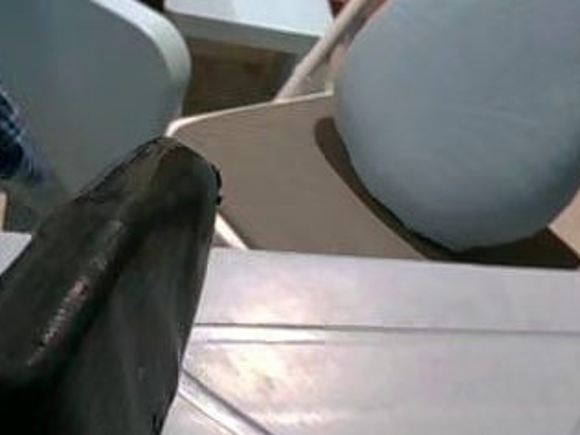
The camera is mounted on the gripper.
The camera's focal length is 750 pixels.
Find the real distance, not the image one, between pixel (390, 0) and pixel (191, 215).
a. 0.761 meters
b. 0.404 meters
a. 0.761 meters
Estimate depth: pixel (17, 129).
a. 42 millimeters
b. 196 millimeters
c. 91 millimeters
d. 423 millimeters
d. 423 millimeters
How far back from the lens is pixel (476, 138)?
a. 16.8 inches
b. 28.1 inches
b. 28.1 inches
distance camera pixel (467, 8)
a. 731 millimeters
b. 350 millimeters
a. 731 millimeters
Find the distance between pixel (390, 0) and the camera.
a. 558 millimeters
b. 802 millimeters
b. 802 millimeters
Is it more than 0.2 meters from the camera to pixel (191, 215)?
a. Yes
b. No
b. No
